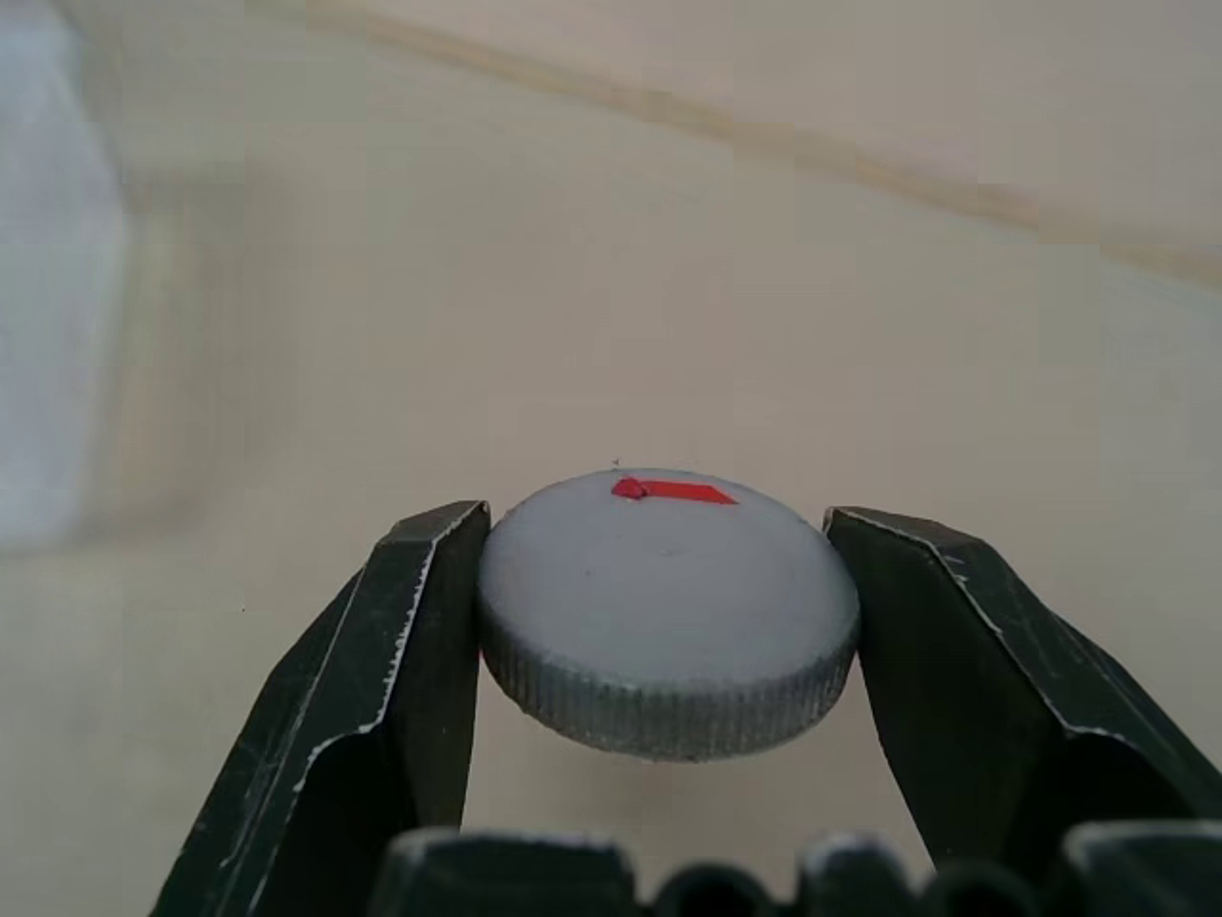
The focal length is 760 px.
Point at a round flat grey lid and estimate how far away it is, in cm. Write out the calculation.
Position in the image: (665, 608)
Opposite edges: (479, 584), (856, 647)
Span in pixels = √((856 − 479)² + (647 − 584)²) = 382 px
True span ≈ 4.2 cm
Distance from the camera = focal length × true span / span in pixels = 760 × 4.2 / 382 = 8.4 cm
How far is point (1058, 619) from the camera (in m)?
0.067
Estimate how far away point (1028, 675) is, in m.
0.061
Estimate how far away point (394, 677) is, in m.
0.062
